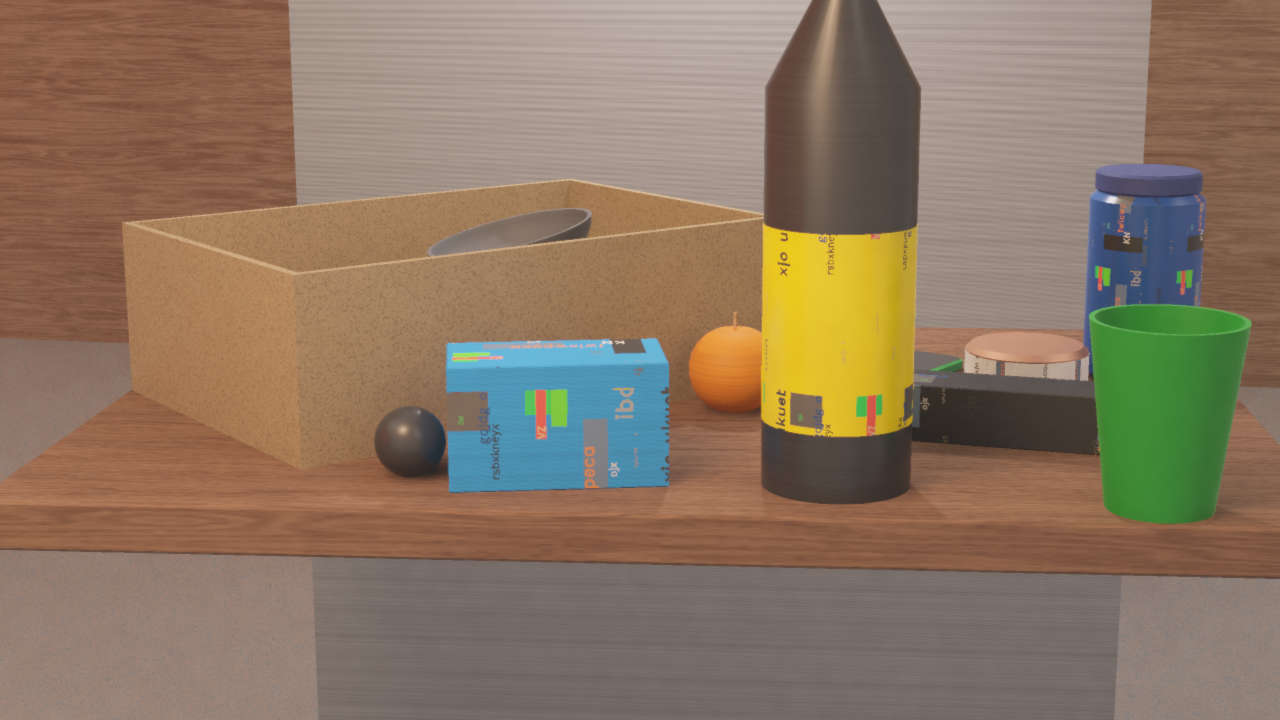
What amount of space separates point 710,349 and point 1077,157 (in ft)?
2.168

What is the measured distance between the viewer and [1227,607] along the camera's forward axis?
2.896m

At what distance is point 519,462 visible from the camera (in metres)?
1.152

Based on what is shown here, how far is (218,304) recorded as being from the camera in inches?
49.93

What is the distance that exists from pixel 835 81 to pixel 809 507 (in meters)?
0.239

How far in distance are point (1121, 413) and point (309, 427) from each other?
478mm

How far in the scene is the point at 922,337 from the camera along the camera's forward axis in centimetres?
157.2

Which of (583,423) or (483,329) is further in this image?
(483,329)

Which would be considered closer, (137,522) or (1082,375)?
(137,522)

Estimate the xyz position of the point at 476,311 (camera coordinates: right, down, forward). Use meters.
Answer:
(-0.104, -0.031, 1.258)

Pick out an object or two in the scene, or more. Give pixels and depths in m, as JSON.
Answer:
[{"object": "box", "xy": [557, 415], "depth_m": 1.148}, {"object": "jar", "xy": [1144, 238], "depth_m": 1.377}]

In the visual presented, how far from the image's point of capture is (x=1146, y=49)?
5.947ft

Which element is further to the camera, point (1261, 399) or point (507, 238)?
point (1261, 399)

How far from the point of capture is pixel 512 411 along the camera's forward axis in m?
1.145

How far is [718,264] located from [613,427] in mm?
252

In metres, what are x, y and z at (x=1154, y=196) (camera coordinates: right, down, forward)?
(0.356, -0.113, 1.374)

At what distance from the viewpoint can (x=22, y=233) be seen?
4706 mm

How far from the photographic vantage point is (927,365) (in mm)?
1438
